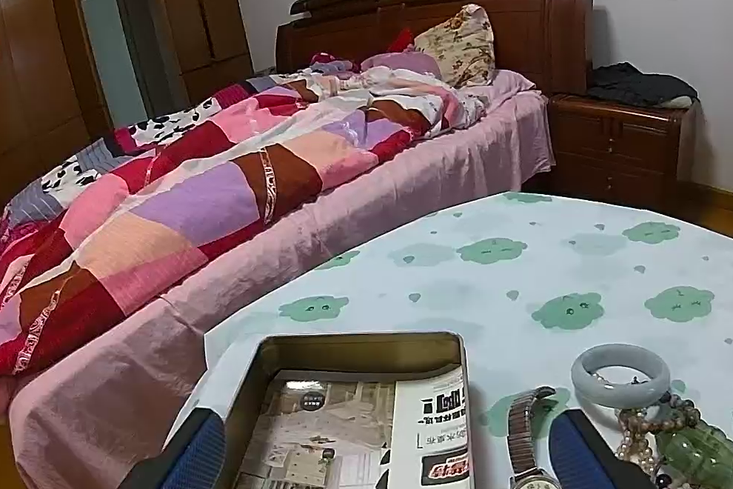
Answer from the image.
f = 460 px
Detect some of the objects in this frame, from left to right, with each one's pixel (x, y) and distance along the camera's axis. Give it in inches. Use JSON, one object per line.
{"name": "floral pillow", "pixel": [462, 46], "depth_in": 65.5}
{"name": "pale jade bangle", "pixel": [596, 390], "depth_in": 10.7}
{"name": "black folded clothing", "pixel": [623, 83], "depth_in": 58.0}
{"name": "wooden nightstand", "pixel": [632, 156], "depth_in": 56.7}

